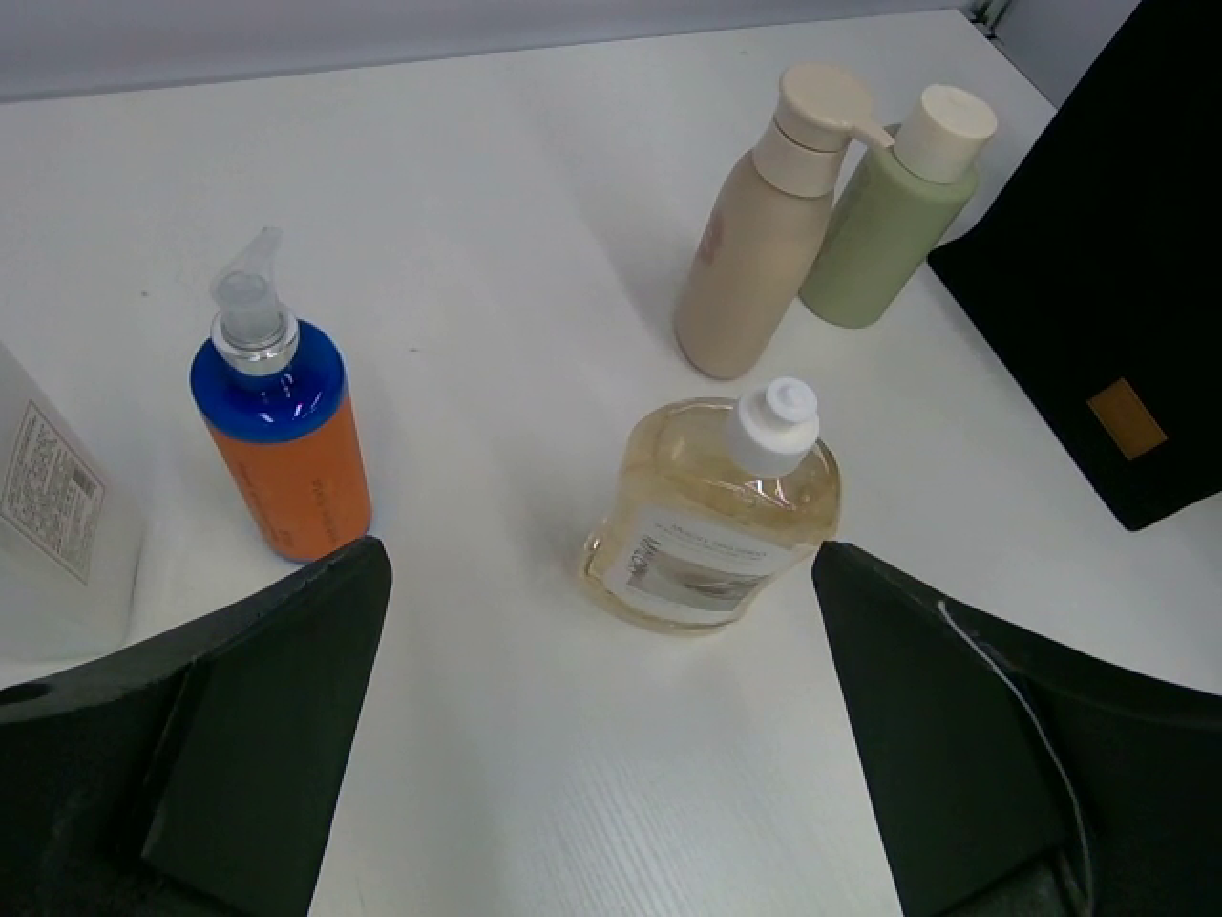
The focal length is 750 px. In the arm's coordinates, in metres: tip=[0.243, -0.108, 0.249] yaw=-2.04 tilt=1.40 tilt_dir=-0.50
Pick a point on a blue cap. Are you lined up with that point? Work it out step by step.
Blue cap: at (281, 434)
Going straight down, the gripper lands at: (513, 758)
Offset right in the picture ≈ -0.102 m
Offset up in the picture ≈ 0.088 m
Picture right, in the arm's axes = (cos(yaw), sin(yaw)) = (cos(-2.04), sin(-2.04)) = (-0.452, -0.892)
Picture up, in the arm's axes = (-sin(yaw), cos(yaw)) = (0.892, -0.452)
Move = offset right × picture right + offset up × picture up = -0.102 × (-0.452, -0.892) + 0.088 × (0.892, -0.452) = (0.125, 0.051) m
Goal = tip + move = (0.243, -0.108) + (0.125, 0.051) = (0.368, -0.057) m
Distance to move = √(0.125² + 0.051²) = 0.135 m
Lined up (within 0.02 m)? 0.135 ≥ 0.02, so no
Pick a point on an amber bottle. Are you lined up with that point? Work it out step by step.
Amber bottle: at (716, 512)
Going straight down, the gripper lands at: (513, 758)
Offset right in the picture ≈ 0.062 m
Offset up in the picture ≈ 0.070 m
Picture right, in the arm's axes = (cos(yaw), sin(yaw)) = (cos(-2.04), sin(-2.04)) = (-0.452, -0.892)
Picture up, in the arm's axes = (-sin(yaw), cos(yaw)) = (0.892, -0.452)
Move = offset right × picture right + offset up × picture up = 0.062 × (-0.452, -0.892) + 0.070 × (0.892, -0.452) = (0.034, -0.087) m
Goal = tip + move = (0.243, -0.108) + (0.034, -0.087) = (0.277, -0.195) m
Distance to move = √(0.034² + (-0.087)²) = 0.093 m
Lined up (within 0.02 m)? 0.093 ≥ 0.02, so no
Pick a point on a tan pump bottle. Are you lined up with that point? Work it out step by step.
Tan pump bottle: at (760, 224)
Going straight down, the gripper lands at: (513, 758)
Offset right in the picture ≈ 0.102 m
Offset up in the picture ≈ 0.250 m
Picture right, in the arm's axes = (cos(yaw), sin(yaw)) = (cos(-2.04), sin(-2.04)) = (-0.452, -0.892)
Picture up, in the arm's axes = (-sin(yaw), cos(yaw)) = (0.892, -0.452)
Move = offset right × picture right + offset up × picture up = 0.102 × (-0.452, -0.892) + 0.250 × (0.892, -0.452) = (0.177, -0.204) m
Goal = tip + move = (0.243, -0.108) + (0.177, -0.204) = (0.420, -0.312) m
Distance to move = √(0.177² + (-0.204)²) = 0.270 m
Lined up (within 0.02 m)? 0.270 ≥ 0.02, so no
